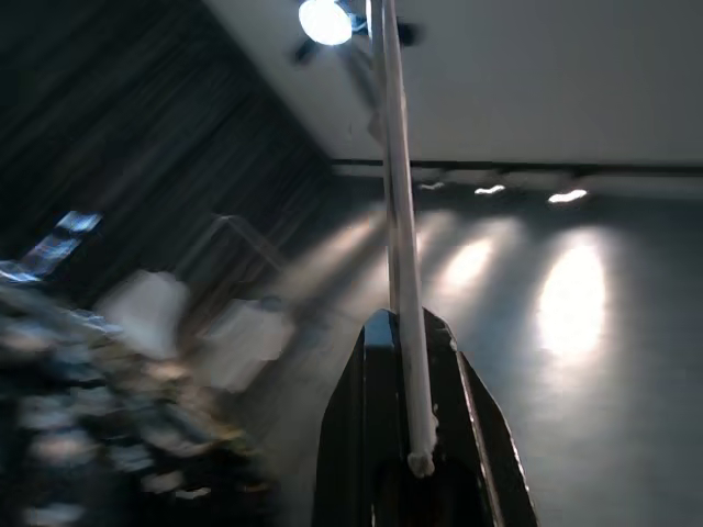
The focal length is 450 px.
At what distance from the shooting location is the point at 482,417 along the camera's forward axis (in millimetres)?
72

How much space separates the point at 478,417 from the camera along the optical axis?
7.1 cm

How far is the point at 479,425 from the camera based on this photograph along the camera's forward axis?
0.070 metres

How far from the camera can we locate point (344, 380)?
80mm

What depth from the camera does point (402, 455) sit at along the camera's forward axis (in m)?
0.066

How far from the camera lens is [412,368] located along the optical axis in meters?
0.074

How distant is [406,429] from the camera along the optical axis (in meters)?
0.068

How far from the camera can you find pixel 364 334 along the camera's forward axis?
0.083 metres
